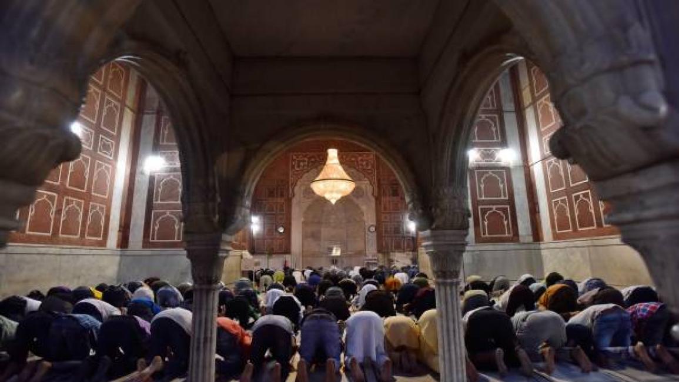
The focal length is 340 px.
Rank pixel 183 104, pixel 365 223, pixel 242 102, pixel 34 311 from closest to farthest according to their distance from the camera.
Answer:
pixel 183 104, pixel 242 102, pixel 34 311, pixel 365 223

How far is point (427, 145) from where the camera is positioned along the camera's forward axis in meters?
2.70

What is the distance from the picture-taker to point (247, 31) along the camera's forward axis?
247 cm

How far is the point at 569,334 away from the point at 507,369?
2.69 feet

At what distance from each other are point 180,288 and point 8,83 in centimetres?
606

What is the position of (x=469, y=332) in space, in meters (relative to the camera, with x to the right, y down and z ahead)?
(1.26, 1.38, 3.34)

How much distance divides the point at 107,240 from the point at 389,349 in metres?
6.48

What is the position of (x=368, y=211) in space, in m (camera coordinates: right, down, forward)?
(1.12, 0.81, 13.41)

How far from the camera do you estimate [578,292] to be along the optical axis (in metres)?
5.12

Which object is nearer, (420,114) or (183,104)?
(183,104)

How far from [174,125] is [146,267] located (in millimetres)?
6628

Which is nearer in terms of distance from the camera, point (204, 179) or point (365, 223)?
point (204, 179)

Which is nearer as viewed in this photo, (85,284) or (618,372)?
(618,372)

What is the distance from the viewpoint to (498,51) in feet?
5.75

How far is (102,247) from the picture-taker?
7016 millimetres

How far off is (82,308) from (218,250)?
2399mm

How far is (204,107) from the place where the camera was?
228cm

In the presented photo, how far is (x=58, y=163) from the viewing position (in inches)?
32.4

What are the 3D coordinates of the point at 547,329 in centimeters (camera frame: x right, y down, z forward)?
(199, 133, 329)

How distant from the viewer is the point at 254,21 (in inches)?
93.4

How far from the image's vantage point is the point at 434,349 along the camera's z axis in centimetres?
344

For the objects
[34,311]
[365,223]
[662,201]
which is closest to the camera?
[662,201]

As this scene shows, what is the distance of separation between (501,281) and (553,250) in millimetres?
1953
